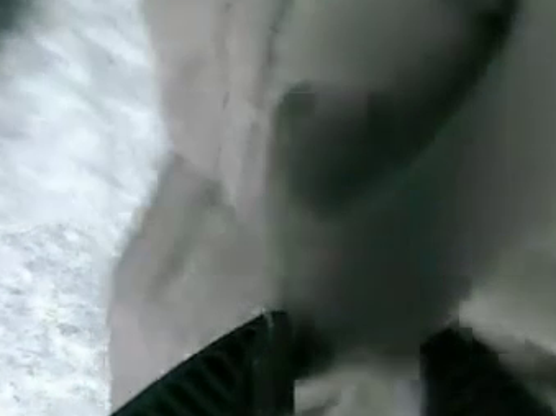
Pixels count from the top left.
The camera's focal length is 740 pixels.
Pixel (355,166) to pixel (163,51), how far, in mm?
38
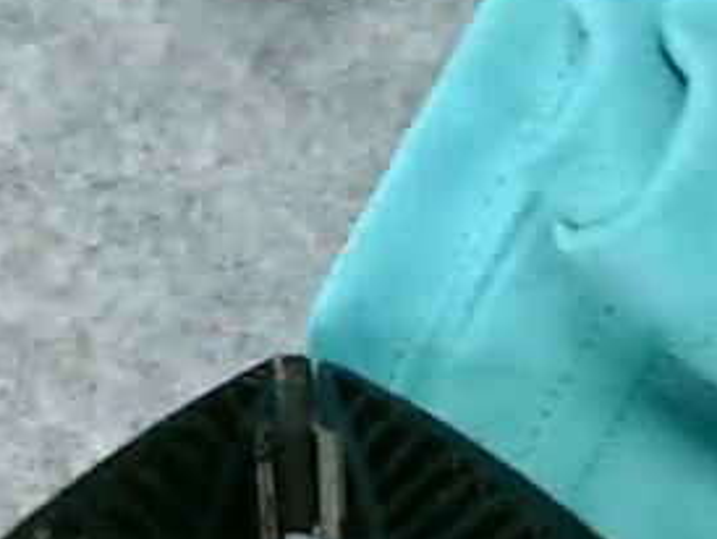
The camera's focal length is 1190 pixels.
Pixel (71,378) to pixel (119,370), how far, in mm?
7
